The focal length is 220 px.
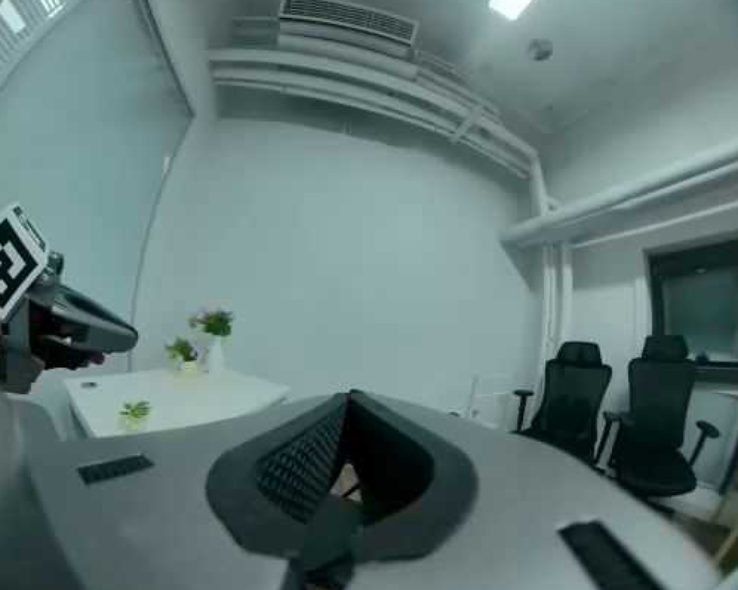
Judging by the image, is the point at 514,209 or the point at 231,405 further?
the point at 514,209

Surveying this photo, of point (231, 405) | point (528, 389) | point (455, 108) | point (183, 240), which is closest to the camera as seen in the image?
point (231, 405)

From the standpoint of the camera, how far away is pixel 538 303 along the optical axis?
7.279 feet

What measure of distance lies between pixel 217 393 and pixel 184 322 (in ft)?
2.717

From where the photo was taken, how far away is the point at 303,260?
1542 millimetres

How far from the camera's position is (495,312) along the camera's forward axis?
2.017m

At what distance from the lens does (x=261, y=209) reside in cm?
147.3

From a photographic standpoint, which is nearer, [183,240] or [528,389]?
[183,240]

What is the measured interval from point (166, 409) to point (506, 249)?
276.1 cm

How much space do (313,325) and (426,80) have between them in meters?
2.086

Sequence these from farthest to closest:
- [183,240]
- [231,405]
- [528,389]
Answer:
[528,389], [183,240], [231,405]

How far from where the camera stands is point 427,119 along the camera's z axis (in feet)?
5.140

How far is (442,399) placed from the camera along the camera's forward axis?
1.791m

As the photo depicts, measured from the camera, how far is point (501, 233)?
6.834 ft

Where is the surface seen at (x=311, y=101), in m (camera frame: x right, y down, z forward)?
(-0.514, -1.818, 1.635)

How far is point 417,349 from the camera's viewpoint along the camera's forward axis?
5.743 ft

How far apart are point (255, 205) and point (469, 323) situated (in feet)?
6.595

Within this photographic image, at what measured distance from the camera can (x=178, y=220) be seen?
127.3 centimetres

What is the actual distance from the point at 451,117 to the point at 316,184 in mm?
1356

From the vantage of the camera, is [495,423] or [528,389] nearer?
[495,423]

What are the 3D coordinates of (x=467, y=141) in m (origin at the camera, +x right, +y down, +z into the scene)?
(0.944, -1.413, 1.744)

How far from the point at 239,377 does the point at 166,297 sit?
0.856m

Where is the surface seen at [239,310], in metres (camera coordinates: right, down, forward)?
(-0.887, 0.116, 1.394)
